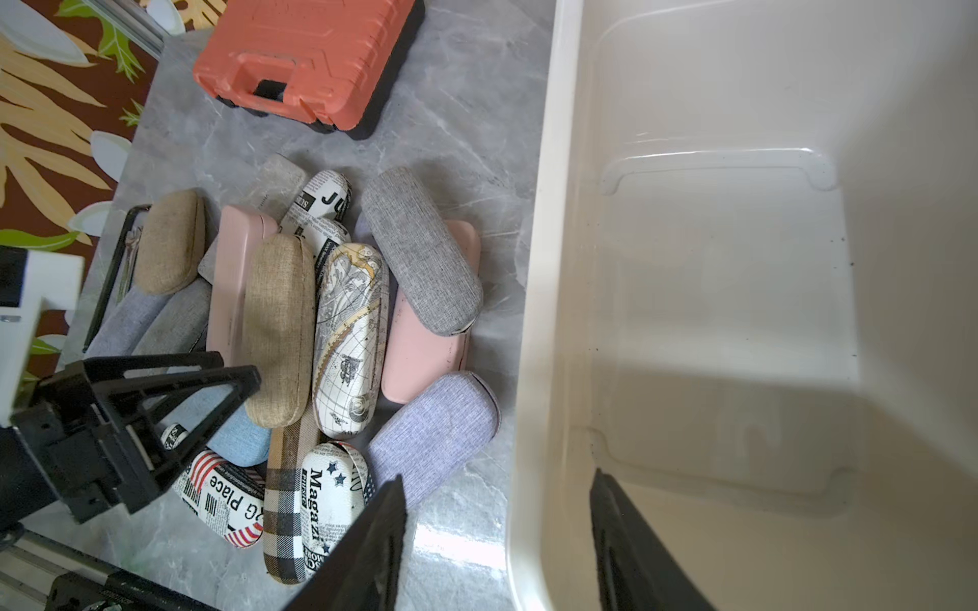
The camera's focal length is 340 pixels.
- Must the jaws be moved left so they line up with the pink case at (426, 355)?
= Yep.
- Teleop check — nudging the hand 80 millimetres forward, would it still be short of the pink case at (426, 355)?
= Yep.
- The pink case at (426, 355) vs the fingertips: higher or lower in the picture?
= Higher.
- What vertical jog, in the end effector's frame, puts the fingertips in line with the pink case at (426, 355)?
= Down: 85 millimetres.
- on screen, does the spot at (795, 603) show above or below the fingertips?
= Below.
